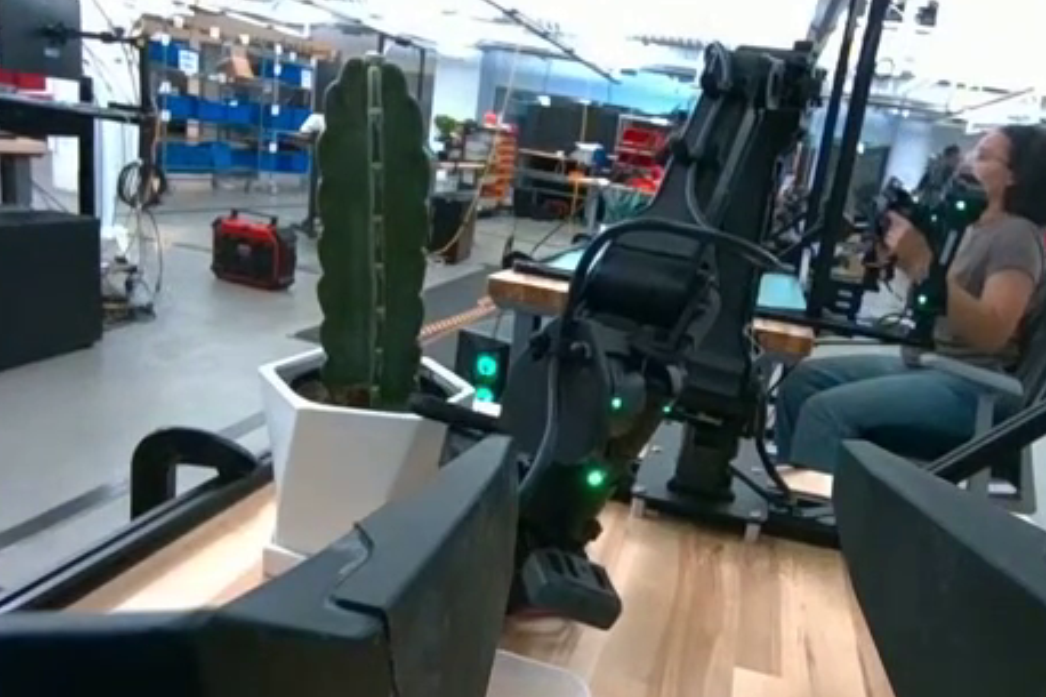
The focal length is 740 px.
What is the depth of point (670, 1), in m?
4.954
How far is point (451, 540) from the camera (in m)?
0.074
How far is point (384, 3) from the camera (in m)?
5.202
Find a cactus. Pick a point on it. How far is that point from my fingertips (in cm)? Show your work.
Where the fingertips would meet: pixel (697, 477), depth ~ 11.0 cm
Cactus: pixel (373, 140), depth ~ 46.3 cm
Forward = object depth - fingertip depth = 46.3 - 11.0 = 35.3 cm
Right of the fingertips ~ -17.1 cm
Down from the fingertips ~ -14.9 cm
Straight-line distance = sqrt(forward**2 + right**2 + down**2) = sqrt(35.3**2 + (-17.1)**2 + (-14.9)**2) = 42.0 cm
